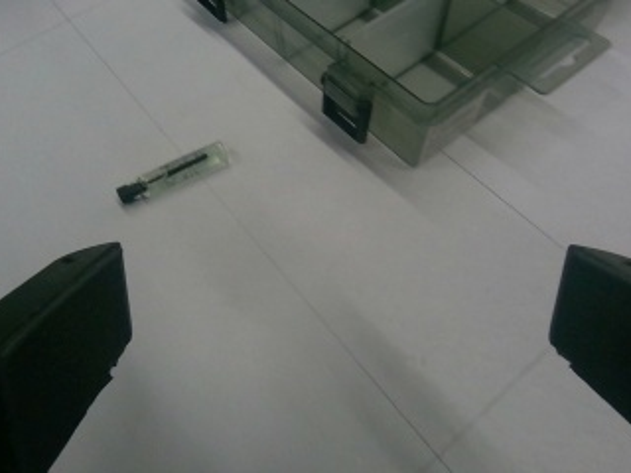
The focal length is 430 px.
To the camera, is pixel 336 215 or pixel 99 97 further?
pixel 99 97

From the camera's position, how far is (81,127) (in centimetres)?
21.6

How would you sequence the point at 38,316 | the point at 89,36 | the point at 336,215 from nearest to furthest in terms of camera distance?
the point at 38,316 → the point at 336,215 → the point at 89,36

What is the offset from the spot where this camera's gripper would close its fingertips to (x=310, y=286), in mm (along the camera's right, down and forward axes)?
(-7, 14, 60)

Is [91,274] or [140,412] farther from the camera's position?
[140,412]

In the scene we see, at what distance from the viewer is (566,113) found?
205mm

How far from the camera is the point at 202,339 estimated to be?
0.164 meters

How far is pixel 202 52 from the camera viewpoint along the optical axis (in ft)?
0.776

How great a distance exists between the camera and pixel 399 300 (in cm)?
16.8

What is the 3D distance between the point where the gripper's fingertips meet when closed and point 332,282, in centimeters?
6.1

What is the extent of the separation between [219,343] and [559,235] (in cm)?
14.2

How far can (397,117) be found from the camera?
0.566 feet

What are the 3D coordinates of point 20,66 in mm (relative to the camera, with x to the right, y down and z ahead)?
(-171, -99, 239)

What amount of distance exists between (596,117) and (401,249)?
0.116 meters

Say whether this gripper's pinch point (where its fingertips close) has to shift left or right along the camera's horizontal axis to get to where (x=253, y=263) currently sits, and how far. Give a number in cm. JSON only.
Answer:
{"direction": "left", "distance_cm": 3.0}

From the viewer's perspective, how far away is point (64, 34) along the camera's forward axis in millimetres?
250

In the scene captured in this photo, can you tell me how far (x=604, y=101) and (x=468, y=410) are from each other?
161 mm

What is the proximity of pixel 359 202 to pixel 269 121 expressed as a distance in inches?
2.52

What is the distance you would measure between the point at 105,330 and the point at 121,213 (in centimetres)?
12.6

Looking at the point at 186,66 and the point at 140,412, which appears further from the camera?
the point at 186,66

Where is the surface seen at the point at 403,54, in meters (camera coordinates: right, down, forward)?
(0.042, -0.088, 0.207)

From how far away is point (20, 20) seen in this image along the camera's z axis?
0.258 m

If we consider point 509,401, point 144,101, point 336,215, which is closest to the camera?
point 509,401

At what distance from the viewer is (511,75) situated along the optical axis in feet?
0.580

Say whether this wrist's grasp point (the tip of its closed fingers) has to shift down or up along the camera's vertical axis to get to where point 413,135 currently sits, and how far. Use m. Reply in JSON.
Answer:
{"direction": "up", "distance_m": 0.047}

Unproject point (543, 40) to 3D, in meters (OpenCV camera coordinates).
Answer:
(0.090, -0.078, 0.172)

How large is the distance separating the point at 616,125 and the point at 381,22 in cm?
11.8
